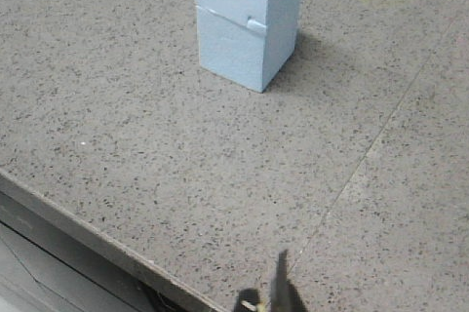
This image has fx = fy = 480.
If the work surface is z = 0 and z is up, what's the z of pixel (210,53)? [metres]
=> 0.02
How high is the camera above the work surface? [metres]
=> 0.28
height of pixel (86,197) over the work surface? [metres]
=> 0.00
